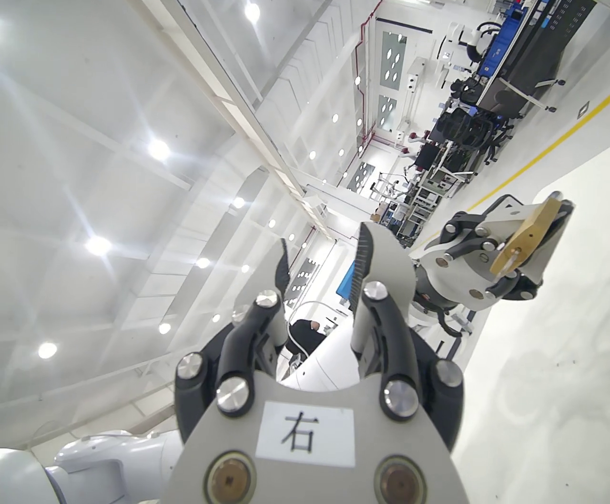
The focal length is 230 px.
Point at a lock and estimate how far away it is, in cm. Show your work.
Position in the image: (529, 232)
Edges: (517, 230), (538, 245)
Size in pixels = sqrt((538 - 517)^2 + (245 - 230)^2) = 26 px
Real size: about 1.4 cm
Distance from the camera = focal length * real size / size in pixels = 230 * 1.4 / 26 = 12.4 cm
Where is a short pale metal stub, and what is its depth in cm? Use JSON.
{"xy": [513, 256], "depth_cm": 13.6}
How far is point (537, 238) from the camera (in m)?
0.125
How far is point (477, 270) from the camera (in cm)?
18.4
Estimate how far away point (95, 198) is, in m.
2.592
